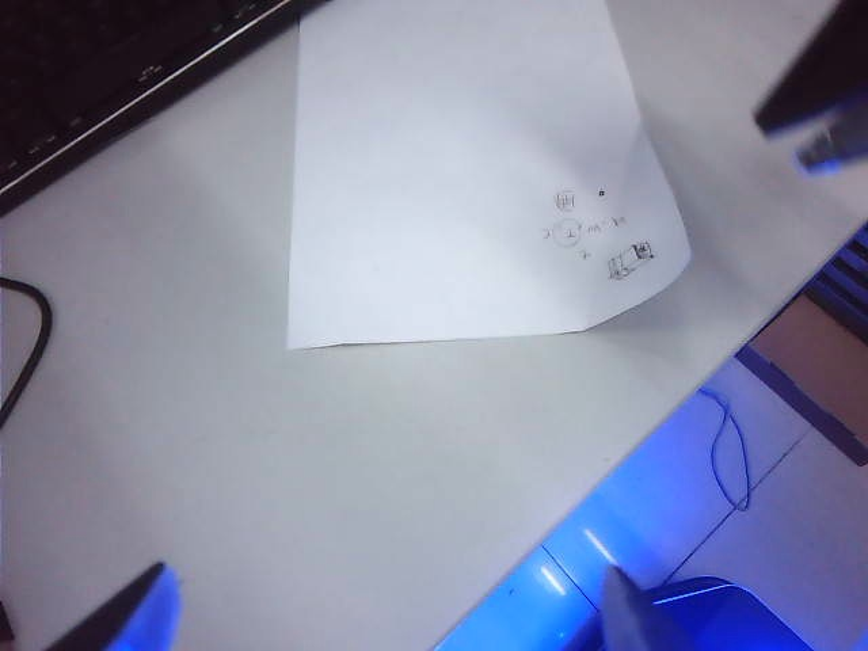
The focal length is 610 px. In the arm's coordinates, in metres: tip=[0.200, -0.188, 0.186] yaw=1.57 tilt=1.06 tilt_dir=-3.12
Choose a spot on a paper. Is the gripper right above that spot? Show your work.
Paper: pixel (448, 178)
Spot straight below the gripper: below the picture
Offset right in the picture ~ 0.002 m
Offset up in the picture ~ 0.235 m
Picture right, in the arm's axes = (cos(yaw), sin(yaw)) = (cos(1.57), sin(1.57)) = (0.001, 1.000)
Picture up, in the arm's axes = (-sin(yaw), cos(yaw)) = (-1.000, 0.001)
Move = offset right * picture right + offset up * picture up = 0.002 * (0.001, 1.000) + 0.235 * (-1.000, 0.001) = (-0.235, 0.002) m
Goal = tip + move = (0.200, -0.188) + (-0.235, 0.002) = (-0.035, -0.186) m
Length of the move = sqrt((-0.235)**2 + 0.002**2) = 0.235 m
Lined up (within 0.02 m)? 0.235 >= 0.02, so no
